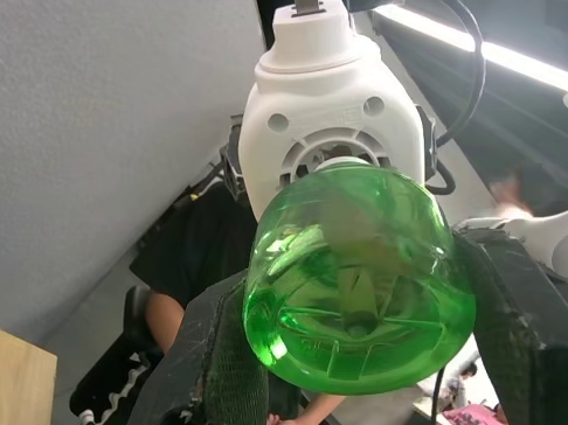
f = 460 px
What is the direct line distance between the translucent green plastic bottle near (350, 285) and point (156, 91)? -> roughly 70.4 centimeters
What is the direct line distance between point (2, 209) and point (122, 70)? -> roughly 25.6 centimeters
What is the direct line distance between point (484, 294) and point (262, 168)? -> roughly 8.0 centimeters
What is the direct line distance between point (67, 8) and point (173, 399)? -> roughly 57.8 centimeters
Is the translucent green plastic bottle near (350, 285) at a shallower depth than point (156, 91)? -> yes
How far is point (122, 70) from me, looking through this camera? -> roughly 65.7 centimeters
